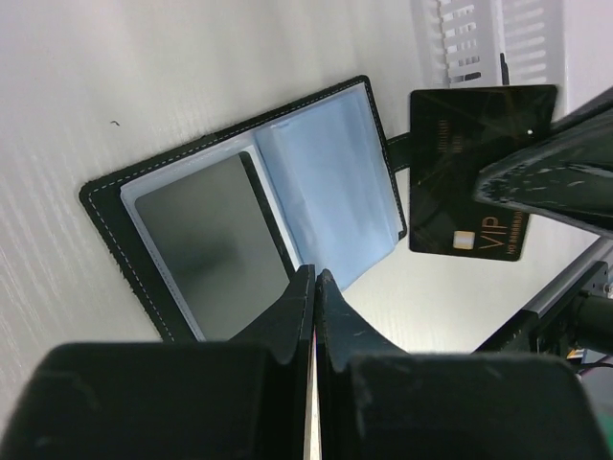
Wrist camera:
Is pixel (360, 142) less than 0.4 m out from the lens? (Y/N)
Y

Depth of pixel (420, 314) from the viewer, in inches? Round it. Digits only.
11

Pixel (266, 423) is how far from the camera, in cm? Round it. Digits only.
4

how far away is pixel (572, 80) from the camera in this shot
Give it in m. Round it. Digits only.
0.38

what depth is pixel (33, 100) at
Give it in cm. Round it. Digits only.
13

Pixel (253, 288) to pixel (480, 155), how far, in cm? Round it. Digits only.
12

